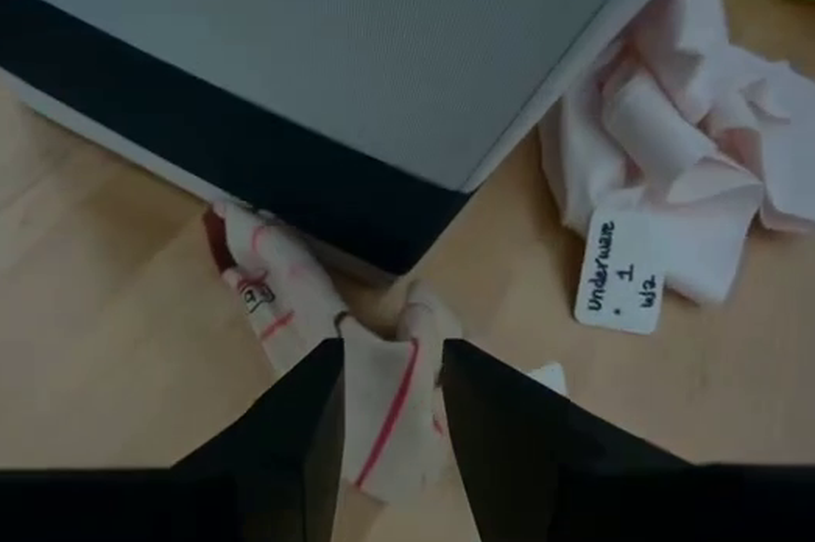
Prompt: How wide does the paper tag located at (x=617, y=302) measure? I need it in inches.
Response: 1.4 inches

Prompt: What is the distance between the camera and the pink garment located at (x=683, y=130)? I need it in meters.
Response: 0.218 meters

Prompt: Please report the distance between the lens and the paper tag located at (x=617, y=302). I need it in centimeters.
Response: 21.8 centimeters

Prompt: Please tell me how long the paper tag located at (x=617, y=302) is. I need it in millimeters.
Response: 52 millimeters

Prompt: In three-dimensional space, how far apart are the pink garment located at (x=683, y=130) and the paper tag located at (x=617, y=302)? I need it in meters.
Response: 0.081 meters

